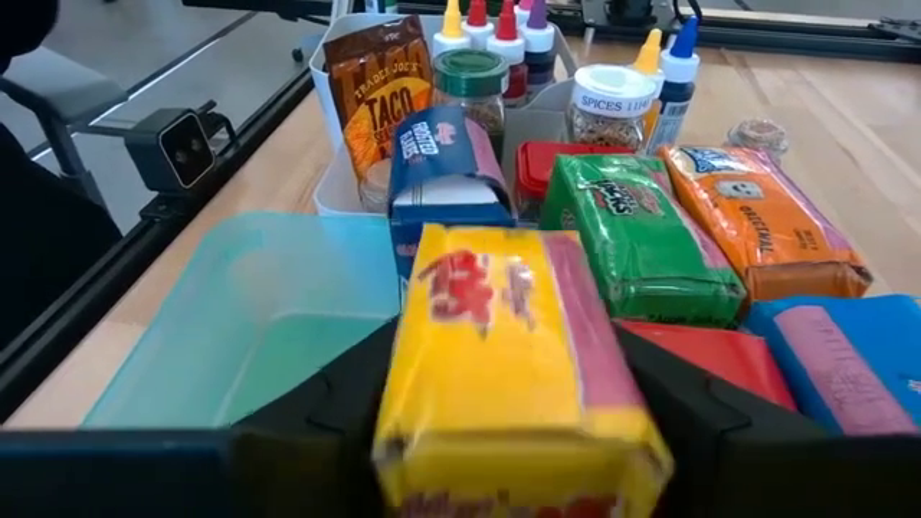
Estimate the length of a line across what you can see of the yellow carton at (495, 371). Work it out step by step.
Physical span ≈ 3.6 cm
Edges: (389, 371), (629, 371)
Apparent span = 629 − 389 = 240 px
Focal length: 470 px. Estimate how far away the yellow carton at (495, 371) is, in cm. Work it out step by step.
Depth = focal length × physical span / apparent span = 470 × 3.6 / 240 = 7.0 cm
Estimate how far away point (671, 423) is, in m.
0.069
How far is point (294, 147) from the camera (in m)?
0.408
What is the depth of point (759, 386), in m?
0.102
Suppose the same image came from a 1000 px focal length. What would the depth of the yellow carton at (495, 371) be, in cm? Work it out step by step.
Depth = focal length × physical span / apparent span = 1000 × 3.6 / 240 = 15.0 cm
